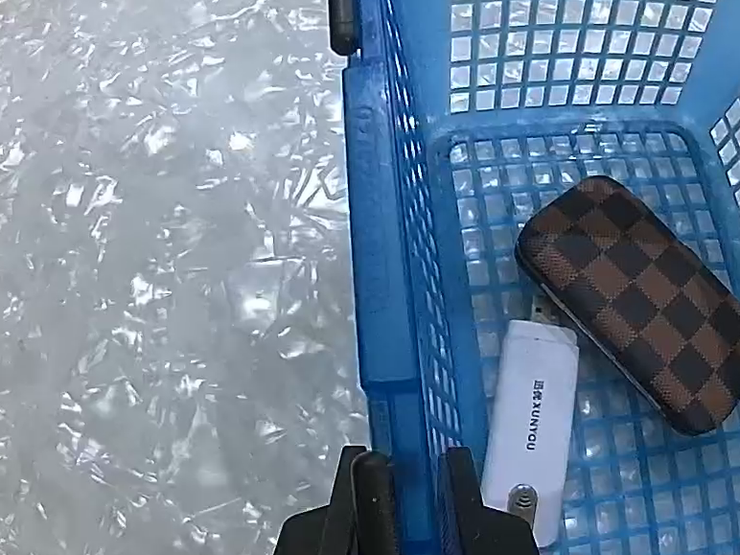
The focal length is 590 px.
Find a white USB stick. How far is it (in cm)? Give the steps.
Position in the image: (540, 355)
Edges: (488, 427), (569, 437)
Size in the image = √((569 − 488)² + (437 − 427)²) = 82 px
Real size ≈ 2.9 cm
Depth = focal length × real size / size in the image = 590 × 2.9 / 82 = 20.9 cm
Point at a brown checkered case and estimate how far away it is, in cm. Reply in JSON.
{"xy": [598, 251], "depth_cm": 21.3}
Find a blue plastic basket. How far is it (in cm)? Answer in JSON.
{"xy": [545, 17], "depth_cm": 20.6}
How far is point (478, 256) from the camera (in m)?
0.232
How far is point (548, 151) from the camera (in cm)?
24.7
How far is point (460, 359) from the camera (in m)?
0.217
